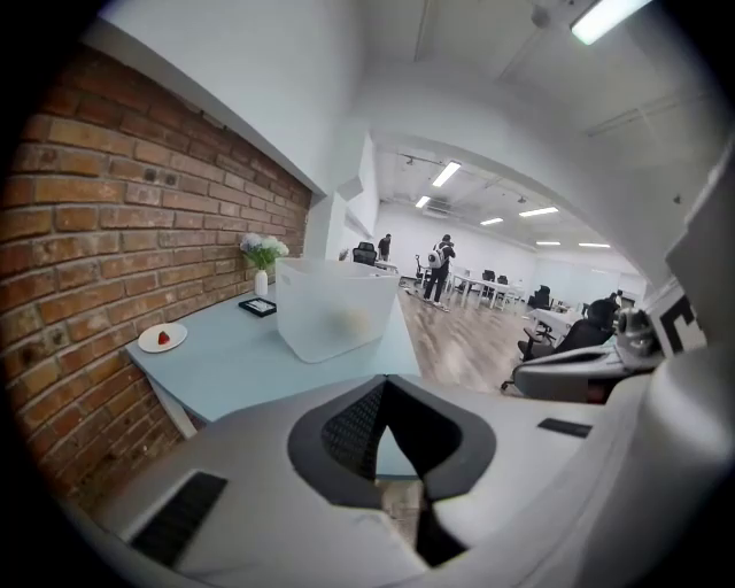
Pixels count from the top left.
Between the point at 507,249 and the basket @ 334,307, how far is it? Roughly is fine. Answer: Straight line: 671 cm.
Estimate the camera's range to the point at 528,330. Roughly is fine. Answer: 125 cm, roughly.
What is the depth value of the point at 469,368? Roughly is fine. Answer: I'd estimate 167 cm.
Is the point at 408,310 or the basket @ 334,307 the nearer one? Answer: The basket @ 334,307 is nearer the lens.
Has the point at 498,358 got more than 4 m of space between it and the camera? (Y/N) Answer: N
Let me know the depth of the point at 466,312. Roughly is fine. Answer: Somewhere near 367 cm.
